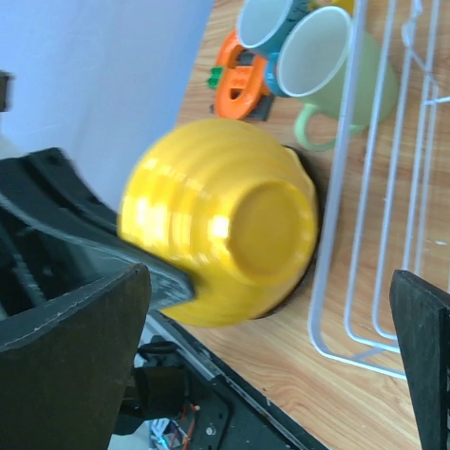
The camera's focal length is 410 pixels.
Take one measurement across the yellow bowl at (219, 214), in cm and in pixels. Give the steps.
Real span ~ 11.1 cm
Edge pixels: (172, 132), (272, 308)
Span in pixels = sqrt((272 - 172)**2 + (308 - 132)**2) = 202 px
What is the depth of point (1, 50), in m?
0.562
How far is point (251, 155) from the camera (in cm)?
21.7
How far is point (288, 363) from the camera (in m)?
0.427
